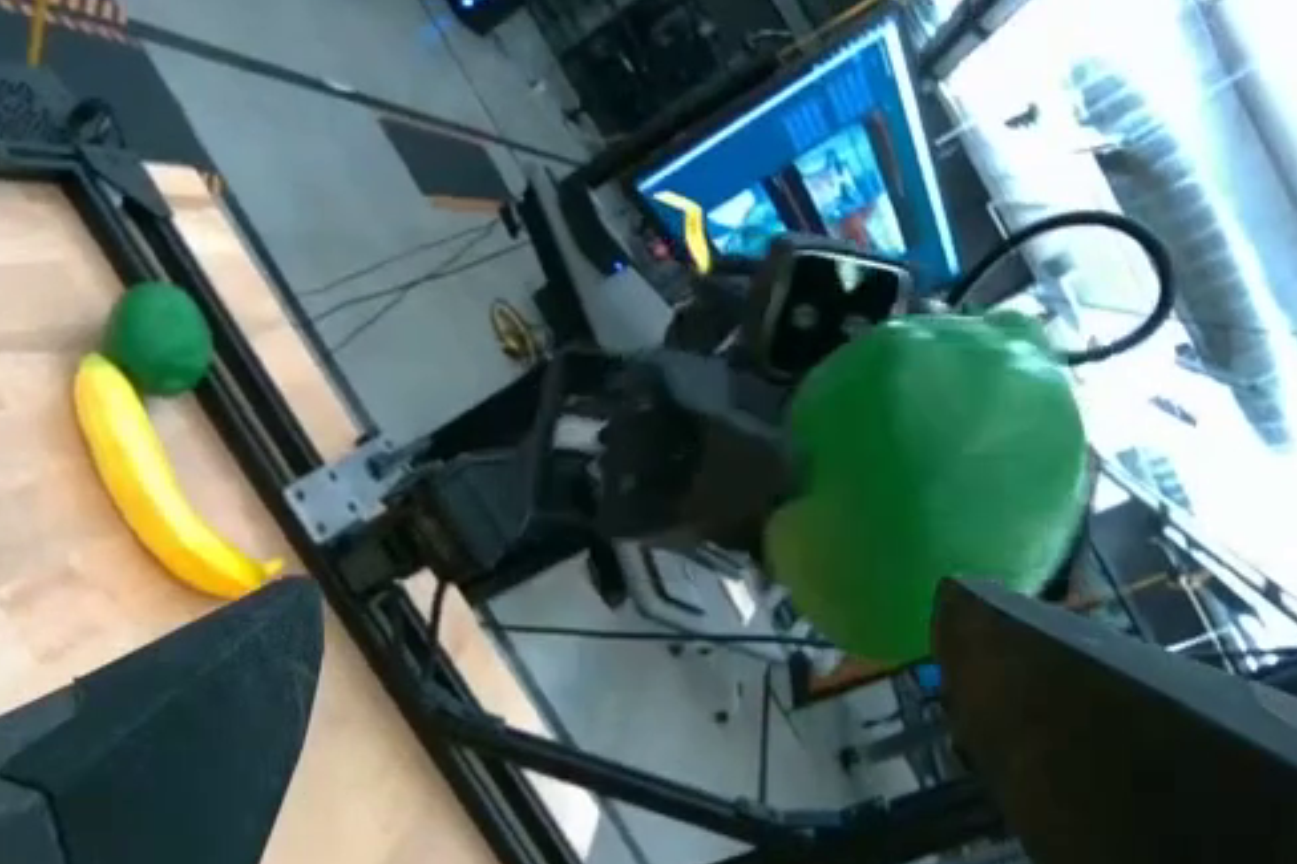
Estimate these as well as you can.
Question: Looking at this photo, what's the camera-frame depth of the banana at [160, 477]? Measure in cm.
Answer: Seen from the camera, the banana at [160, 477] lies at a depth of 54 cm.

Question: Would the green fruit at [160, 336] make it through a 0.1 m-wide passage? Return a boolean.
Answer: true

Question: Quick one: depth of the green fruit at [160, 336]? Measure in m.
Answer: Looking through the camera, the green fruit at [160, 336] is about 0.57 m away.

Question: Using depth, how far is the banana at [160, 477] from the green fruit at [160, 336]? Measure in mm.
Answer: The Euclidean distance from the banana at [160, 477] to the green fruit at [160, 336] measures 100 mm.

